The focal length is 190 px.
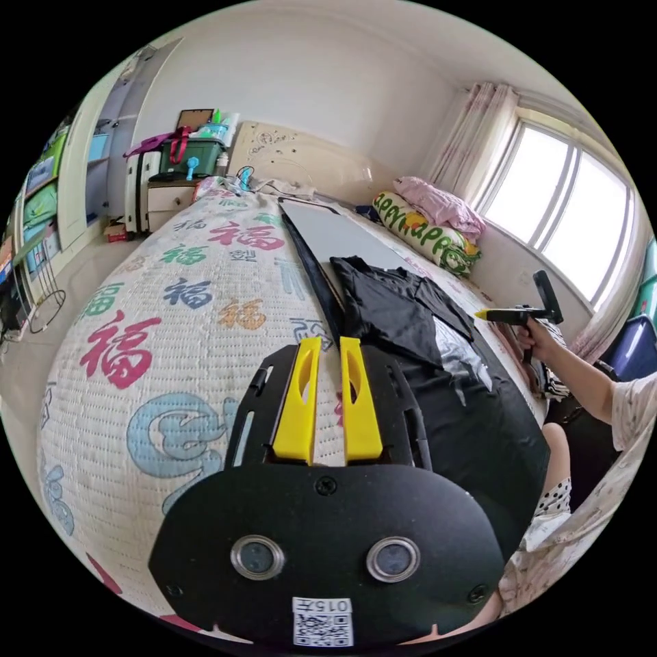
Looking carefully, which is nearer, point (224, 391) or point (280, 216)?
point (224, 391)

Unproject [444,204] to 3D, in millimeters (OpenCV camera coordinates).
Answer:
(1211, -1387, 1537)

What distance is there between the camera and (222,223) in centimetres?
73.8

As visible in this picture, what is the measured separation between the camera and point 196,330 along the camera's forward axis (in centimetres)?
31.5

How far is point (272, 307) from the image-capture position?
421 millimetres

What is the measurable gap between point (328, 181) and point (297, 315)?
9.221 feet

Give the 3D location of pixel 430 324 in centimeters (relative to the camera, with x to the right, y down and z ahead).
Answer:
(32.8, -3.6, 58.1)

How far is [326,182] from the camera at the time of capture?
7.337 ft

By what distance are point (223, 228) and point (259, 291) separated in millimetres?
545

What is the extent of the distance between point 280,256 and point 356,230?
88.6 centimetres

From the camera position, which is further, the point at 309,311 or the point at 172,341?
the point at 309,311

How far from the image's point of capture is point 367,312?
483mm

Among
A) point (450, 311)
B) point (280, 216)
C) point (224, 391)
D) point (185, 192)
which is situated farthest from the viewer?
point (185, 192)

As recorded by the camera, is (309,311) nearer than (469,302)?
Yes

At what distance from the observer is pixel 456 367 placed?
46.3cm

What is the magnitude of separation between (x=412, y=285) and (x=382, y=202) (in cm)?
214.9

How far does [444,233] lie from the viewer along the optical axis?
158.3 cm

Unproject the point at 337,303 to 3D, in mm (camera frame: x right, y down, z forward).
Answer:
(19, -85, 503)

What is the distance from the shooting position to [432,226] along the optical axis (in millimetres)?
1674

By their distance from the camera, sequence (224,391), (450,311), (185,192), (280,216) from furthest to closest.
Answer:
(185,192) > (280,216) > (450,311) > (224,391)

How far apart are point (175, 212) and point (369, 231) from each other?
1.976 metres

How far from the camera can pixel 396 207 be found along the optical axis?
2.030 meters

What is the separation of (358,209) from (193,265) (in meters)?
2.689
